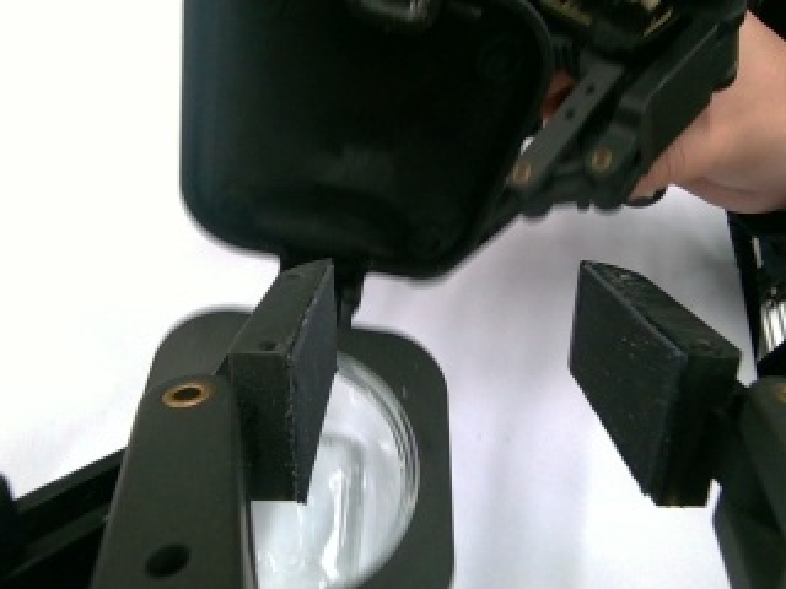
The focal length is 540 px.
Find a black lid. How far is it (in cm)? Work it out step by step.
Pixel: (357, 126)
Endpoints: (182, 138), (521, 138)
Apparent size = 521 - 182 = 339 px
Actual size ~ 7.3 cm
Distance = focal length * actual size / apparent size = 540 * 7.3 / 339 = 11.6 cm
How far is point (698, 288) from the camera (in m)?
0.319
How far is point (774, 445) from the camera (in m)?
0.063
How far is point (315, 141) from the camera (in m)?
0.116
